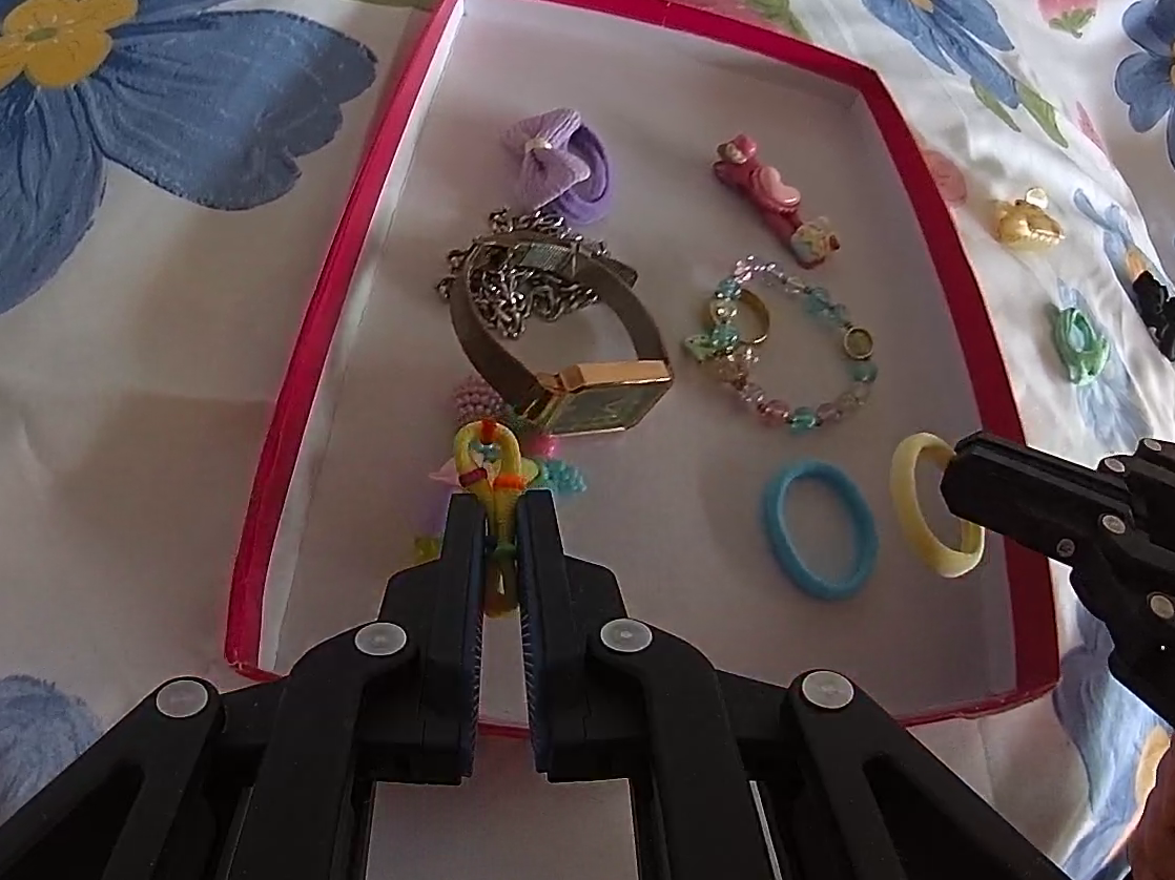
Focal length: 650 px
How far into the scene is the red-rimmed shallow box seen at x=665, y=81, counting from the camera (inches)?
Around 10.4 inches.
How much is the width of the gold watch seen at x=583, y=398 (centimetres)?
About 6.6 centimetres, judging by the image.
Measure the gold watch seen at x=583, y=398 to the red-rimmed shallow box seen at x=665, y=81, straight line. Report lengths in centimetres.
About 18.1 centimetres apart.
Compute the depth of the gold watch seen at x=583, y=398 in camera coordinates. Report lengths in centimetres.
Maybe 15.2 centimetres.
